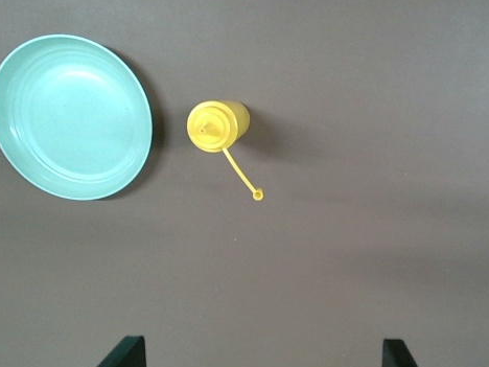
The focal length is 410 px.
Is the closest approach of the TCP's axis to the bottle at (218, 123) within 5 centimetres? Return a boolean. false
what's the forward distance to the bottle at (218, 123) from the fingertips along the tool axis
Use cm. Just the number. 21.8
